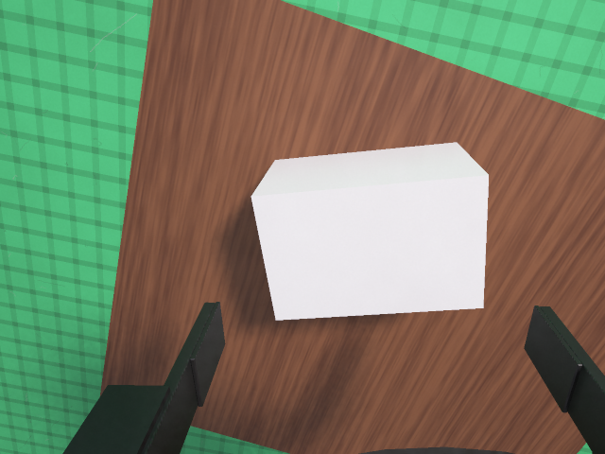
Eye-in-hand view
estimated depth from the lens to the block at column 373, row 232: 6.0in
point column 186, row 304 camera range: 9.3in
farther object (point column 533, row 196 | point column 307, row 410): point column 307, row 410
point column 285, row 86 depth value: 7.2in
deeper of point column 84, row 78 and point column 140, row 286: point column 140, row 286
